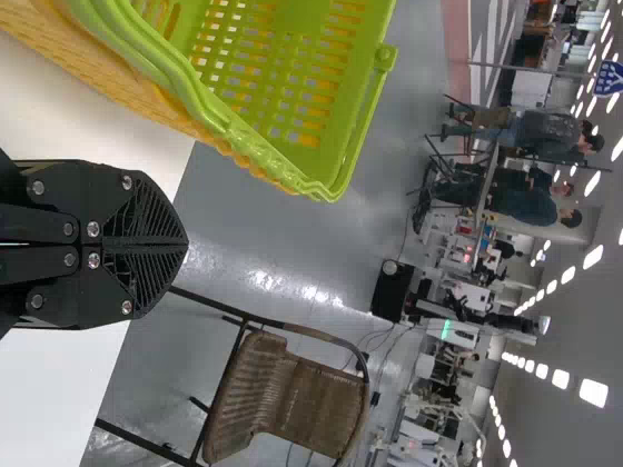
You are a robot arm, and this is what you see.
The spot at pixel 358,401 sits 1.68 meters from the camera.
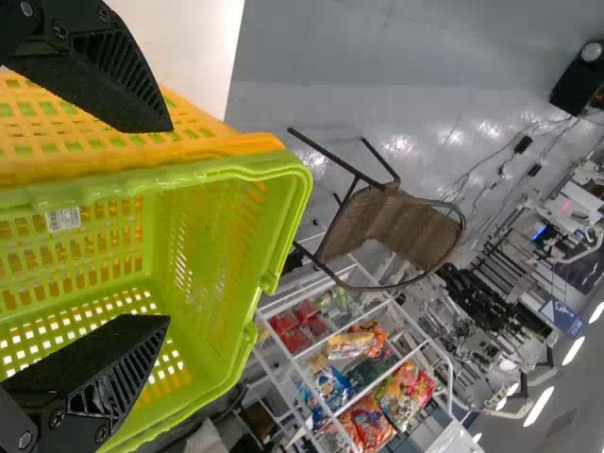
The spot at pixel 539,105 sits 3.47 meters from the camera.
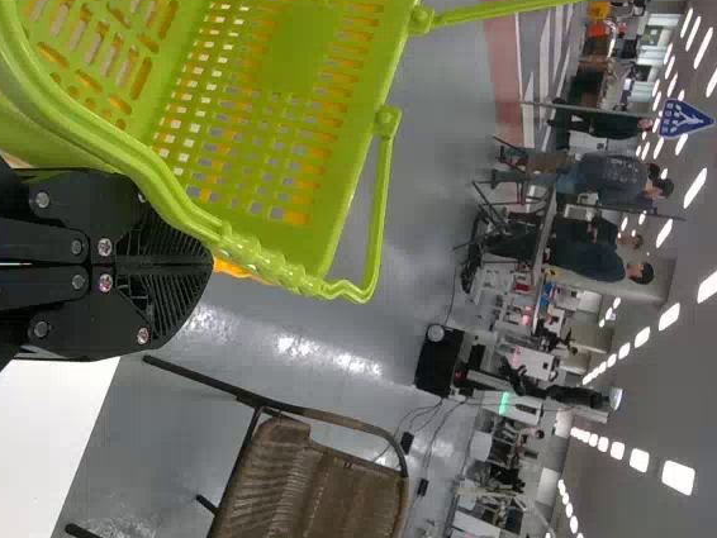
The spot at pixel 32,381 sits 0.40 meters from the camera.
